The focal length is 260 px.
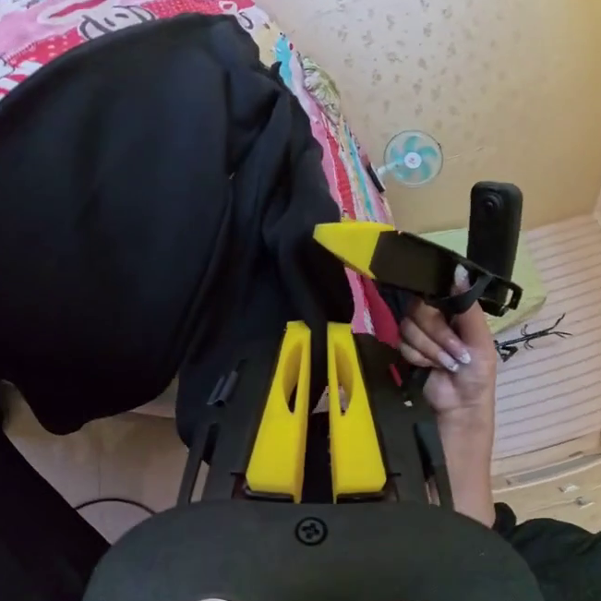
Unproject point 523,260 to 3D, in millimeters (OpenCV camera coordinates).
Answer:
(2141, -454, 1931)

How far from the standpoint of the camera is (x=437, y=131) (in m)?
1.544

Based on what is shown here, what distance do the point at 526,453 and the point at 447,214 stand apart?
2.490 meters

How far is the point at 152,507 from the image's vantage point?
54.4 centimetres

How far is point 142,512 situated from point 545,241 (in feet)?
12.458

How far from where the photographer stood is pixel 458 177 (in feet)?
6.136

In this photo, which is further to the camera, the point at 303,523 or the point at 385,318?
the point at 385,318

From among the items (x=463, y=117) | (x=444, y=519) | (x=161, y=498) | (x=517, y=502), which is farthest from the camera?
(x=463, y=117)

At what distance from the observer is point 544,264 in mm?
2021

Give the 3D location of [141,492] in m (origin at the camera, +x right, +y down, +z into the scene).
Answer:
(-0.481, 0.533, 0.544)

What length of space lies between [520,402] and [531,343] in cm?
59.4

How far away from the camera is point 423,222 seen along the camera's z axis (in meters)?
2.366

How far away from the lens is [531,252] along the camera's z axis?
2.140m

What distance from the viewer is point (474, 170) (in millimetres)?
1777

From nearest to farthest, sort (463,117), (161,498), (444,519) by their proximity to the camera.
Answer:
(444,519) < (161,498) < (463,117)

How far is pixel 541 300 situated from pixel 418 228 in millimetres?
1413

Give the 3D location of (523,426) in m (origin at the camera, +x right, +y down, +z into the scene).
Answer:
(2.128, 1.149, 1.693)

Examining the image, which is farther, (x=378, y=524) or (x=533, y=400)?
(x=533, y=400)

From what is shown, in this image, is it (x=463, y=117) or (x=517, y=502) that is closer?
(x=517, y=502)

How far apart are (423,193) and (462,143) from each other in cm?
57.8

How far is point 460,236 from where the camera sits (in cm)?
230.7

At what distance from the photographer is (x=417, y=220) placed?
234.4 cm

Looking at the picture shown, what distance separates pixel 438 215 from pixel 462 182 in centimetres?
43.6
